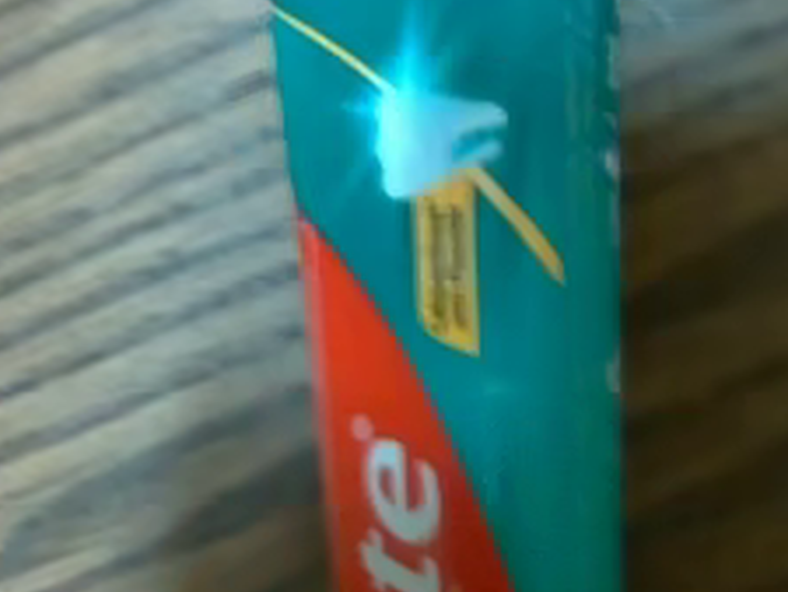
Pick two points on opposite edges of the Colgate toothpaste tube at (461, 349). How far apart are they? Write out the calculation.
Physical size ≈ 2.1 cm
Edge pixels: (315, 351), (616, 347)
Size in the image = √((616 - 315)² + (351 - 347)²) = 301 px
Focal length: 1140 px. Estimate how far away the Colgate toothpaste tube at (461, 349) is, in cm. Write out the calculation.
Depth = focal length × physical size / size in the image = 1140 × 2.1 / 301 = 8.0 cm
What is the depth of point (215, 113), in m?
0.099
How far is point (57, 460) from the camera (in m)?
0.106
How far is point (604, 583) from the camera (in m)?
0.080
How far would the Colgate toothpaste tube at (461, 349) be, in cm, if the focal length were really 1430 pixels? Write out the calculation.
Depth = focal length × physical size / size in the image = 1430 × 2.1 / 301 = 10.0 cm
